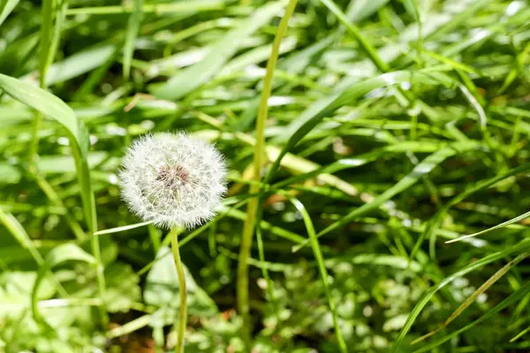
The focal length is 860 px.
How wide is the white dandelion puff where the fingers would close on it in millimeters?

approximately 44 millimetres

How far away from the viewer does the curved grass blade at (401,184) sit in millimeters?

approximately 411 millimetres

